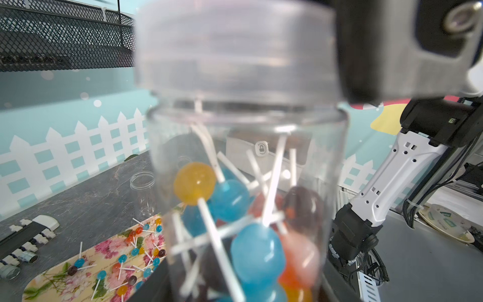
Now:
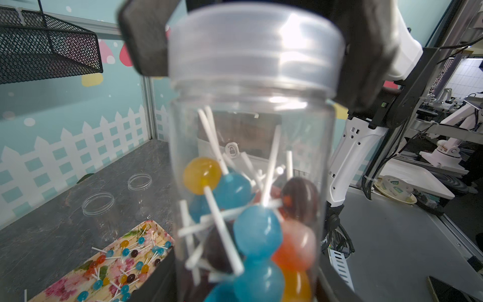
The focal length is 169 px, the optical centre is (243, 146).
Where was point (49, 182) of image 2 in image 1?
[104, 156]
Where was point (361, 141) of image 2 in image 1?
[418, 159]
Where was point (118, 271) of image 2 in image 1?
[151, 244]
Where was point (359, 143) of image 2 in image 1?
[415, 161]
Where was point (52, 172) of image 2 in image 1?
[108, 148]
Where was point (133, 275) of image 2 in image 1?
[164, 251]
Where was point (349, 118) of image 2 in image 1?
[403, 132]
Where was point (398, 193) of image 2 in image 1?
[450, 227]
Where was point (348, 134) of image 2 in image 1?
[401, 149]
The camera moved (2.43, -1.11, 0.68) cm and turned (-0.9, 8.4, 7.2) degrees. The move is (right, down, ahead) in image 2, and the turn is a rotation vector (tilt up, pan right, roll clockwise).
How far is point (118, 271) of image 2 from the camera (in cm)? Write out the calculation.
Same point in image 1: (151, 244)
Lens distortion: small, but non-square pixels can throw off triangulation
Depth ≈ 36.0 cm
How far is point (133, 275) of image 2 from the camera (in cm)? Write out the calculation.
Same point in image 1: (164, 251)
Lens distortion: small, but non-square pixels can throw off triangulation
Depth ≈ 34.8 cm
